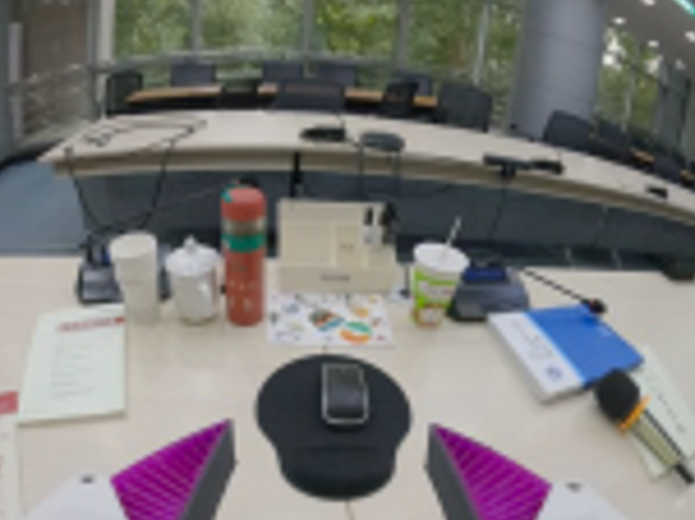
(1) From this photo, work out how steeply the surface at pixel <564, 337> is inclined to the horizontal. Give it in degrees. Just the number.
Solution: 2
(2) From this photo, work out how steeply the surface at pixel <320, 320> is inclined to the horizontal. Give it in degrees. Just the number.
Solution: 0
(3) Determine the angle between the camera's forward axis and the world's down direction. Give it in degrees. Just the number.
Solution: 60
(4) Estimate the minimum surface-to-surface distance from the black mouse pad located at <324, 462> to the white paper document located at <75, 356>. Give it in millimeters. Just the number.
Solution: 187
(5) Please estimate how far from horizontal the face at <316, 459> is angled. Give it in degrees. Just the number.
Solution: 8
